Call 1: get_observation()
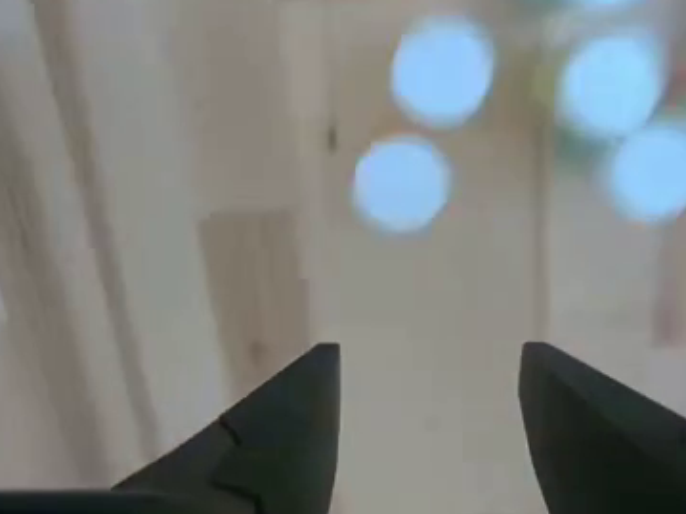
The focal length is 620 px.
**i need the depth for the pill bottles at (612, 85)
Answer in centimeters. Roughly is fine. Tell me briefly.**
Somewhere near 16 cm.

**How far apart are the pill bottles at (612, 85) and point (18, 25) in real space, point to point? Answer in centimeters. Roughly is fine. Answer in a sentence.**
It's about 20 cm.

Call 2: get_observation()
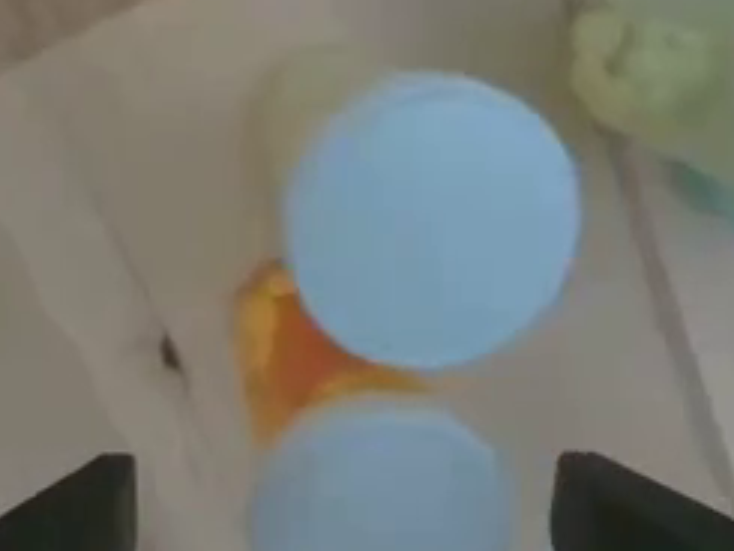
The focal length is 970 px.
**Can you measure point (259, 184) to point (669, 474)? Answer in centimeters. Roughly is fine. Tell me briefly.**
Just about 9 cm.

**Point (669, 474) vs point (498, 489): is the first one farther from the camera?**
yes

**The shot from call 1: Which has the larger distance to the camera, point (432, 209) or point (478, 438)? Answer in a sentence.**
The farther one is point (478, 438).

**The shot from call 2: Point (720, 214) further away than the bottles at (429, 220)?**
yes

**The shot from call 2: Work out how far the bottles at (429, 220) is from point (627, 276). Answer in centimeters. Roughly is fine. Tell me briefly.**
Estimated: 8 cm.

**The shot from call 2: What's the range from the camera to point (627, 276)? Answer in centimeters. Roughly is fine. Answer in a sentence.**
Its depth is about 16 cm.

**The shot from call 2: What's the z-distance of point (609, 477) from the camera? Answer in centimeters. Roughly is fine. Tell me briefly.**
Roughly 10 cm.

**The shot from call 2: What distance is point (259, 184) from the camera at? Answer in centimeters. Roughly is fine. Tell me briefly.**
Somewhere near 15 cm.

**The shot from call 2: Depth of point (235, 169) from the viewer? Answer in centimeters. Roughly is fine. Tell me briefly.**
Estimated at 14 cm.

